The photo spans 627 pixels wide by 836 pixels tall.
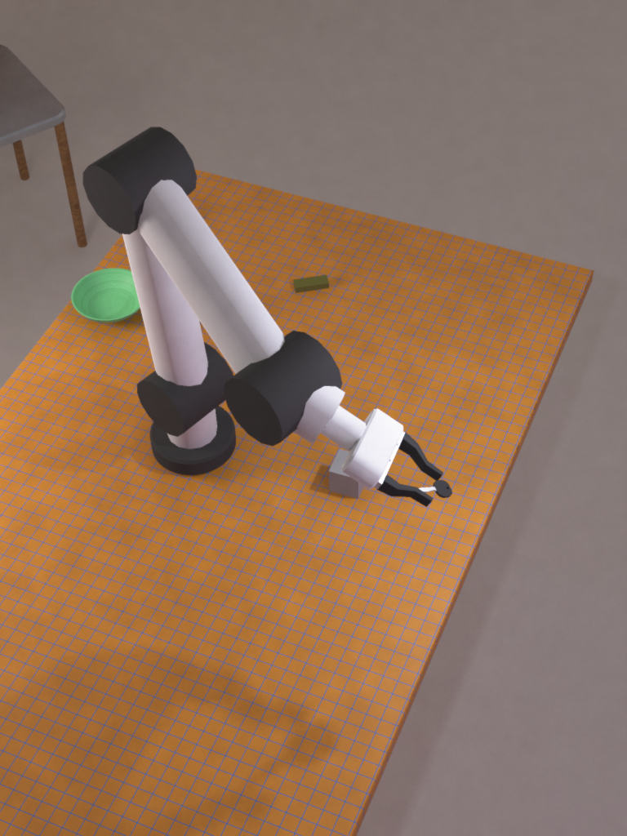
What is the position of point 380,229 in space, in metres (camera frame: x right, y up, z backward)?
(0.127, 0.355, -2.574)

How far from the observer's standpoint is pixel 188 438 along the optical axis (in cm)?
215.3

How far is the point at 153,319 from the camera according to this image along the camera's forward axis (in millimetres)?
1983

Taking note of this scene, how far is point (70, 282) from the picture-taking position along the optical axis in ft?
12.615

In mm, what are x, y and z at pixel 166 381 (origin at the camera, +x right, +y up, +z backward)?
(-222, 55, -2066)

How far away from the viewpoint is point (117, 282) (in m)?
2.472

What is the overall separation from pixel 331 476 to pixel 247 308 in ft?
1.460

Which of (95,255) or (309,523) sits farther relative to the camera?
(95,255)

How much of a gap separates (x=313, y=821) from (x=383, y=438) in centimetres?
51.0

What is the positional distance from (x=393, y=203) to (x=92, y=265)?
0.903 meters

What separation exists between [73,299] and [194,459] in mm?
448

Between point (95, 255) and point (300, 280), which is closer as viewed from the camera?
point (300, 280)

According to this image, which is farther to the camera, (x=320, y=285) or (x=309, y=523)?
(x=320, y=285)

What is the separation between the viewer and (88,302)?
8.029 ft

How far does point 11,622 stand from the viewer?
6.569 feet

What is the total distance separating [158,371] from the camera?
6.781ft

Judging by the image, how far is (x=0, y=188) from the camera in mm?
4135
